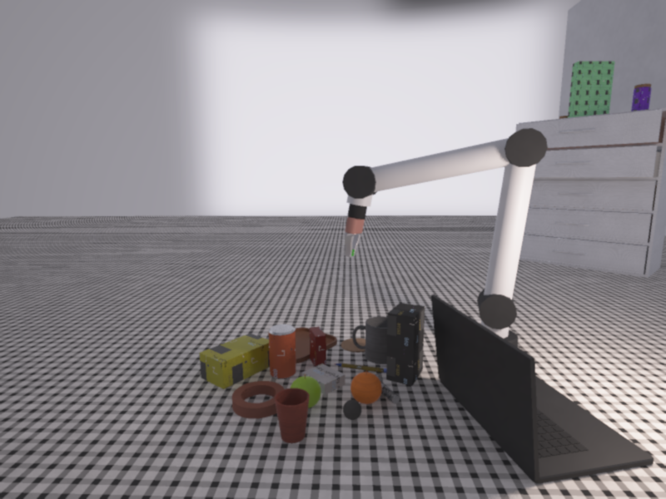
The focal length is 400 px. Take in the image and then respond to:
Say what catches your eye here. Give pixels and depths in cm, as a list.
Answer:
- box [317, 346]: 103.6 cm
- ball [352, 409]: 81.2 cm
- mug [374, 339]: 107.2 cm
- can [282, 351]: 98.0 cm

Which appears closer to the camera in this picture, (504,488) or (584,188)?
(504,488)

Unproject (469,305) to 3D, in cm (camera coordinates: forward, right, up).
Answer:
(156.7, 53.1, -21.9)

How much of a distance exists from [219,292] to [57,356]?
70.2 cm

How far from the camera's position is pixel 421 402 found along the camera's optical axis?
2.929 ft

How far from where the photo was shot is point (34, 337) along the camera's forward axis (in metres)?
1.274

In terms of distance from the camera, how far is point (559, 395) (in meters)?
0.895

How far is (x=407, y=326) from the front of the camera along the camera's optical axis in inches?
37.12

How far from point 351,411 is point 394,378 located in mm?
203

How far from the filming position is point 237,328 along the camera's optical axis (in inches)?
52.58

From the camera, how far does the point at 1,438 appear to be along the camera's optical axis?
2.539ft

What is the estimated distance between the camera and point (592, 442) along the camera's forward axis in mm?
736

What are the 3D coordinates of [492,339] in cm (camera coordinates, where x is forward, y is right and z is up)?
(70.3, 27.9, -15.8)

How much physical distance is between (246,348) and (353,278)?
1.052m

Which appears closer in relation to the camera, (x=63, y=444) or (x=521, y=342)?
(x=63, y=444)

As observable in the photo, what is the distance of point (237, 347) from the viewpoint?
3.356 ft

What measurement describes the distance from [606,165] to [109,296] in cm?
239.9
